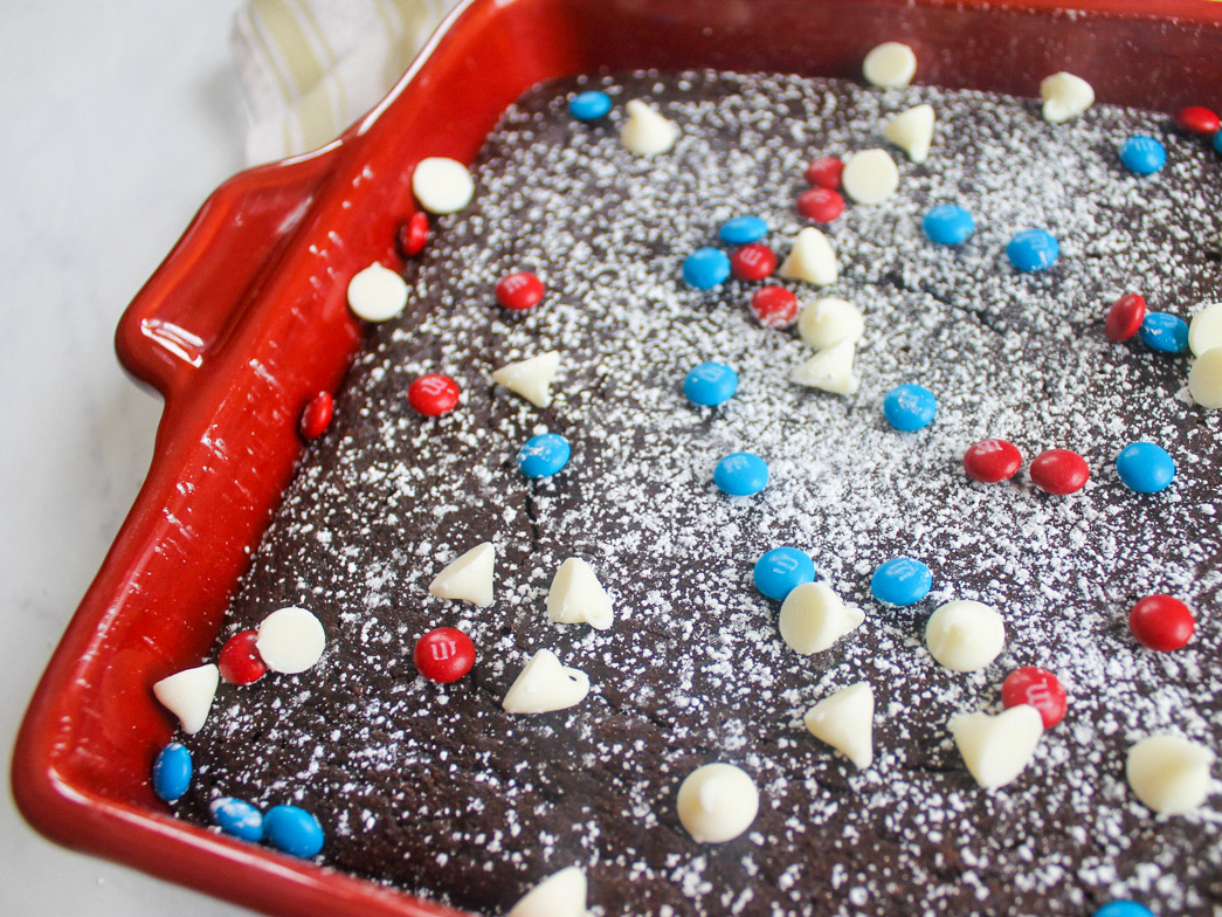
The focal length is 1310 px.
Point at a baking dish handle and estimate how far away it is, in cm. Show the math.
Pixel: (216, 269)
Edges: (136, 377), (337, 140)
Size in the image = √((337 − 136)² + (377 − 140)²) = 311 px
Real size ≈ 5.7 cm
Distance = focal length × real size / size in the image = 1310 × 5.7 / 311 = 24.0 cm
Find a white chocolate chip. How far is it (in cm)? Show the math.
Pixel: (996, 743)
Edges: (960, 753), (1041, 729)
Size in the image = √((1041 − 960)² + (753 − 729)²) = 84 px
Real size ≈ 1.3 cm
Distance = focal length × real size / size in the image = 1310 × 1.3 / 84 = 20.3 cm
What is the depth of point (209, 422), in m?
0.225
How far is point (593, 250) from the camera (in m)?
0.262
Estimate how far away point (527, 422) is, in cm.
24.3
